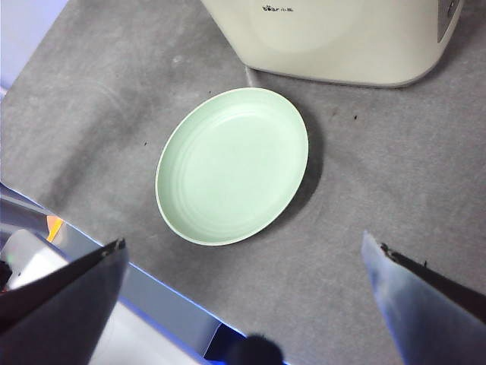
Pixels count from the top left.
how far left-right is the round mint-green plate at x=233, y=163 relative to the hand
0.018 meters to the left
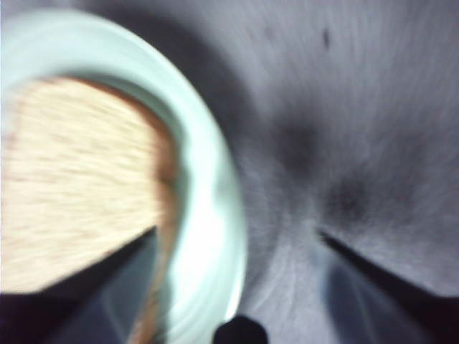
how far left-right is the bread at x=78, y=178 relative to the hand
0.082 meters to the left
